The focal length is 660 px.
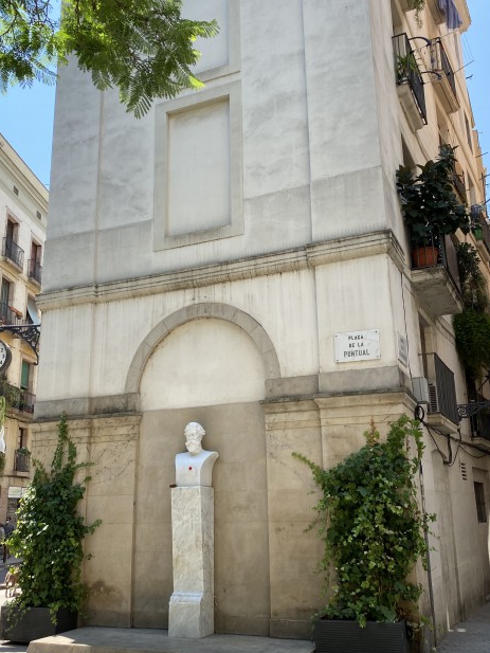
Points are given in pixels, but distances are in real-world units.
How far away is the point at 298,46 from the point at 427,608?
9.25 metres

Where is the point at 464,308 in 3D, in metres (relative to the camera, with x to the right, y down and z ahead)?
(5.46, -0.45, 16.56)

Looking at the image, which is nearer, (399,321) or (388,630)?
(388,630)

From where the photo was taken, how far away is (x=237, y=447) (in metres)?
10.4

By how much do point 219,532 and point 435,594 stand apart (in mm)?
3397

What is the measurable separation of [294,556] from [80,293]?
6.20m

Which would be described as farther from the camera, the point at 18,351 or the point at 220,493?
the point at 18,351

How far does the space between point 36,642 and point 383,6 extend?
40.1 feet

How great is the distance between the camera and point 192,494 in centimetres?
984

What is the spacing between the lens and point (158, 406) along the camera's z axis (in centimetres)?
1136

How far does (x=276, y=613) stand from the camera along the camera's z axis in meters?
9.34

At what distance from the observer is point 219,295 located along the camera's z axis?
36.9ft

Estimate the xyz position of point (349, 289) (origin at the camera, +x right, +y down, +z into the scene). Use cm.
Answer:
(159, -56, 1007)

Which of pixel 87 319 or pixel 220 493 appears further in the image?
pixel 87 319

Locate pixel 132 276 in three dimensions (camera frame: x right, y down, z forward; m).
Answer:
(-2.06, -0.91, 12.22)

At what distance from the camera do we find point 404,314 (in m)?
10.8

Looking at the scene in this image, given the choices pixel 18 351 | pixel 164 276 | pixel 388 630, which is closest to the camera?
pixel 388 630

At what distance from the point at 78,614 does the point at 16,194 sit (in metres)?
29.6

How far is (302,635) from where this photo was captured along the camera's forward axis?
9.09 m

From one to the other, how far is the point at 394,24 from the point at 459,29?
12.1 meters

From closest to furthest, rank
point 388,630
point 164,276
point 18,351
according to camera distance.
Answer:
point 388,630 → point 164,276 → point 18,351

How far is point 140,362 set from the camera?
11.6 m

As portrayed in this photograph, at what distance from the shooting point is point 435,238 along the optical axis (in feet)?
38.0
